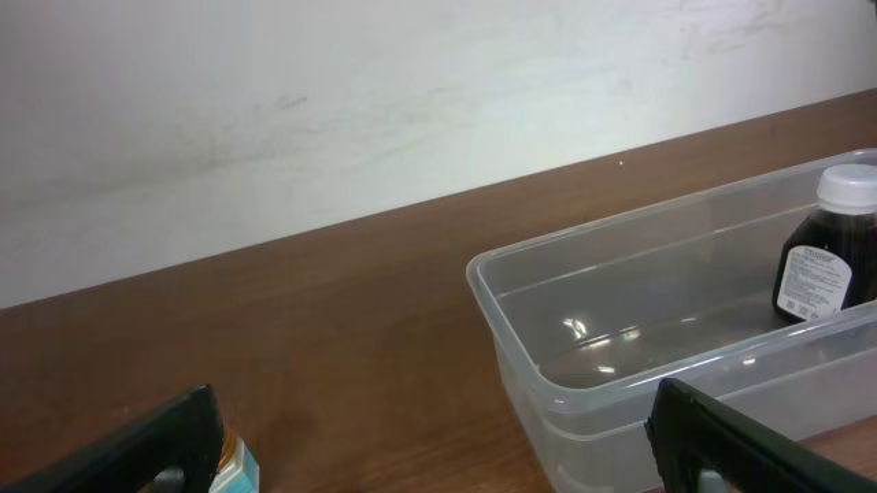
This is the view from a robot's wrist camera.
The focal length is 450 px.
How far apart are the fingertips and the white cap?
[a] 0.502 meters
[b] 1.421 meters
[c] 0.844 meters
[d] 0.298 meters

[d] 0.298 meters

